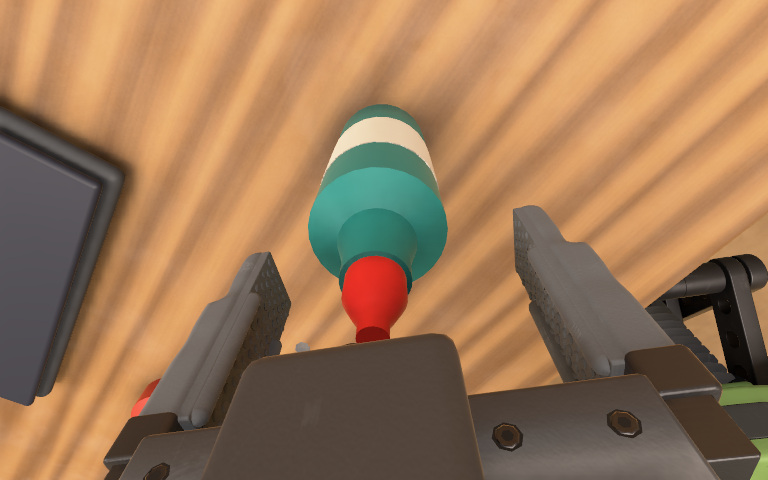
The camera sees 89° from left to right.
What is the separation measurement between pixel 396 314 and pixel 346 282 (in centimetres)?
1.9

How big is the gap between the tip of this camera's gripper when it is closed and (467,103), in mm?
152

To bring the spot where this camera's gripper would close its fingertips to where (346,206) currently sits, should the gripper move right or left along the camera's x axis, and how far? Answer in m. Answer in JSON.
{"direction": "left", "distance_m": 0.019}

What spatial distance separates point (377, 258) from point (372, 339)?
0.094 ft

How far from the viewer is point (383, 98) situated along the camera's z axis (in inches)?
10.22

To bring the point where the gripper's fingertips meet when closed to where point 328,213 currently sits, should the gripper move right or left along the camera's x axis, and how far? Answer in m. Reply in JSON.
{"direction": "left", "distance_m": 0.027}

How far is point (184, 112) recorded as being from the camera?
26.5 centimetres

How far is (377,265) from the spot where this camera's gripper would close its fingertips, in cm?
3.2

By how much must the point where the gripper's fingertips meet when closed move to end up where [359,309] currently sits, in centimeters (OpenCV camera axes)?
(-1.1, 1.3, -4.0)

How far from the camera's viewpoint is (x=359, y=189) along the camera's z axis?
0.153 metres

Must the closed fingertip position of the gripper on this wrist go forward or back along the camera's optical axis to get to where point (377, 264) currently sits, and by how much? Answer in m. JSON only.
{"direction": "back", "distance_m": 0.030}

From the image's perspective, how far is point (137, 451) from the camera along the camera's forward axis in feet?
0.243

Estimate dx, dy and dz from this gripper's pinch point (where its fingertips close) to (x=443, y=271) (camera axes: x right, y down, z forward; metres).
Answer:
(0.046, 0.019, 0.170)

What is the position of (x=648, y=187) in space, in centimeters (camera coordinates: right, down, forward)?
(19.6, -3.9, 28.9)

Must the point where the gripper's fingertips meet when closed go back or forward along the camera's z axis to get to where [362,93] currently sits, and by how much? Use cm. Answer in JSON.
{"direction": "forward", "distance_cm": 10.0}

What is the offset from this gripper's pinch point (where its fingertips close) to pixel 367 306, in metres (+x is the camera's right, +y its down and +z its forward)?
(-0.009, 0.012, -0.041)

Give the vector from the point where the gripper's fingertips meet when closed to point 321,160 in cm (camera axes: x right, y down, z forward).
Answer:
(-4.9, -6.5, 12.3)

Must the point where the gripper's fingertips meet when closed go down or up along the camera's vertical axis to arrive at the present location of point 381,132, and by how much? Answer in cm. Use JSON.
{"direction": "up", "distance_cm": 6.2}

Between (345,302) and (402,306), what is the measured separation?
1.8 centimetres

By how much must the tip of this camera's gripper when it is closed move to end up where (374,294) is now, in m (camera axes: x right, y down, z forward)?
(-0.007, 0.009, -0.039)
